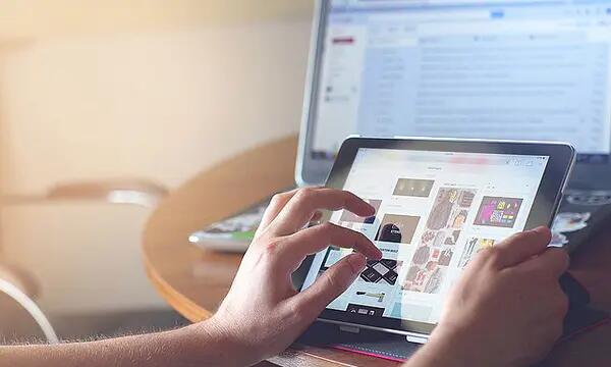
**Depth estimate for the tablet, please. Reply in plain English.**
Roughly 1.023 m from the viewpoint.

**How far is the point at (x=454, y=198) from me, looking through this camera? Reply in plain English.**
Roughly 1.027 m from the viewpoint.

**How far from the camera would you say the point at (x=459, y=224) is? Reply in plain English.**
Roughly 1.011 m from the viewpoint.

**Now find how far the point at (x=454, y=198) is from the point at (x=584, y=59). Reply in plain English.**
Around 0.280 m.

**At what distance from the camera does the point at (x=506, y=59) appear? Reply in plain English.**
It's 1.277 m away.

